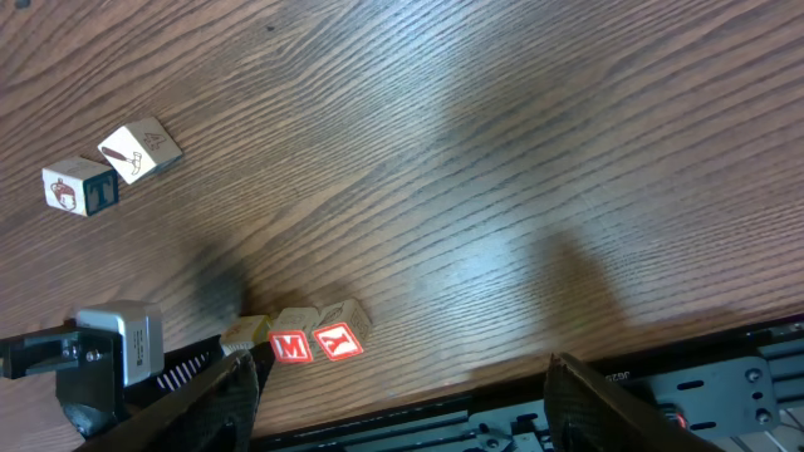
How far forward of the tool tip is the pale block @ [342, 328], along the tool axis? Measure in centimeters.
16.6 cm or so.
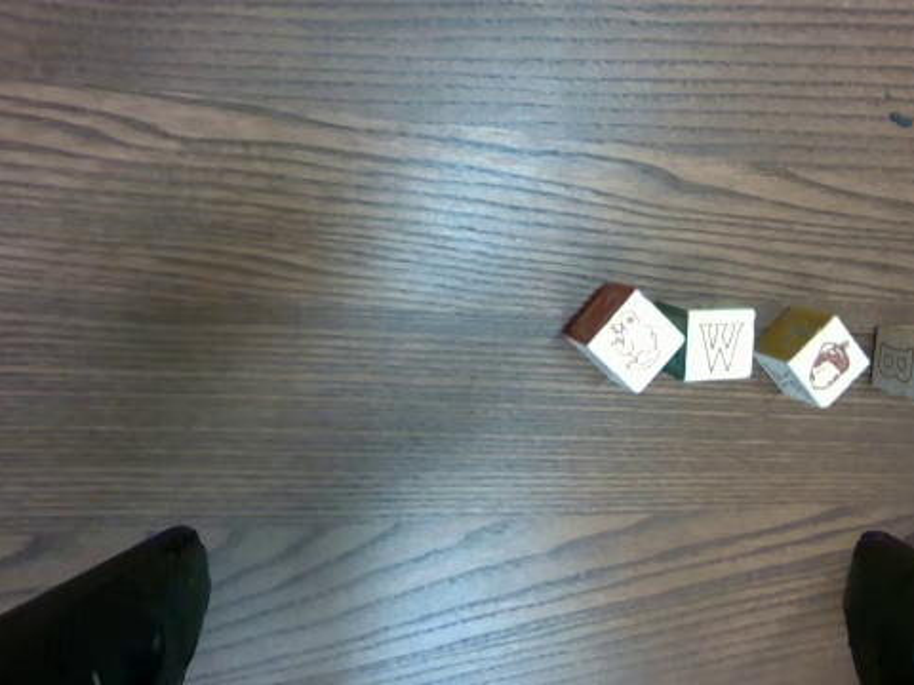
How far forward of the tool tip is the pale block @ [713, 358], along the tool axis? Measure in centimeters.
15.2 cm or so.
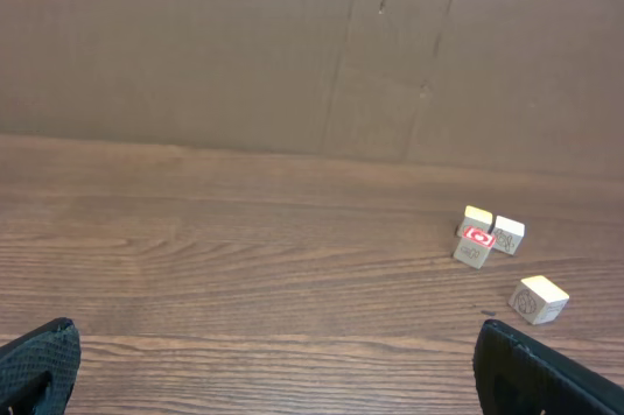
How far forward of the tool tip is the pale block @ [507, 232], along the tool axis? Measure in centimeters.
30.5 cm or so.
